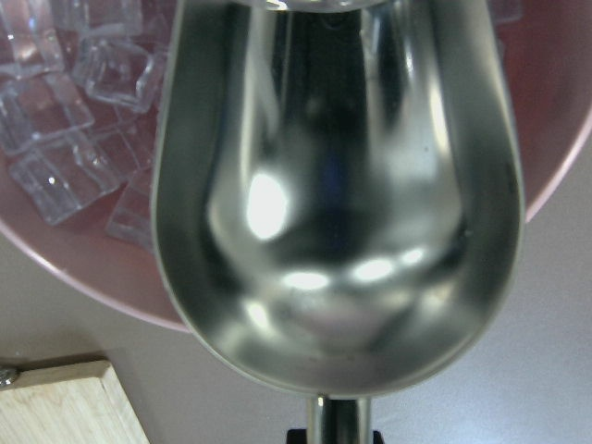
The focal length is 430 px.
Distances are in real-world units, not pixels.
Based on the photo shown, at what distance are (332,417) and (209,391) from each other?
0.202 meters

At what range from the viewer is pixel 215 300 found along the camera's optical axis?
5.15 inches

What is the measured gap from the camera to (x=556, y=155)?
15.4 centimetres

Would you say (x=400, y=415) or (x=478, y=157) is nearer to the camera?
(x=478, y=157)

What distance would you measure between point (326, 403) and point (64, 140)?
13.0 centimetres

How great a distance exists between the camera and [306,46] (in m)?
0.133

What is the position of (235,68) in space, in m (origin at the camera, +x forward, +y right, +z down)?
(0.135, -0.019, -0.048)

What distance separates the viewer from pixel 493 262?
5.22 inches

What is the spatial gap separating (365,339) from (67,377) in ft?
0.736

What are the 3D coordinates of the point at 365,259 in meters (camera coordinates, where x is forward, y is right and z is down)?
(0.132, 0.021, 0.012)

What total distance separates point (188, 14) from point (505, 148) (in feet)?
0.349

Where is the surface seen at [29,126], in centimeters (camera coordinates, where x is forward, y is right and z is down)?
(15.2, -9.6, -3.4)

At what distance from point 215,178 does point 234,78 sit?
0.106ft

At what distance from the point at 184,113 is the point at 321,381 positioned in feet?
0.295

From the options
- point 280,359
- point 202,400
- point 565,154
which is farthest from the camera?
point 202,400

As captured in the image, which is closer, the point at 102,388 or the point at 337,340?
the point at 337,340

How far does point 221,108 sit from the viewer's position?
136mm

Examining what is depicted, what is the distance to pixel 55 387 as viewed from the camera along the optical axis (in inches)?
10.41

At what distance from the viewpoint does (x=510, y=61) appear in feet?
0.568

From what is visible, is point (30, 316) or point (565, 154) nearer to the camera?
point (565, 154)

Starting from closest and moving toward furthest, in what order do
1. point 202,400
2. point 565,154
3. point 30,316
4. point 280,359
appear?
point 280,359, point 565,154, point 30,316, point 202,400

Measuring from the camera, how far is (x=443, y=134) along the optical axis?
0.135 metres

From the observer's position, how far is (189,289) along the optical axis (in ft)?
0.429
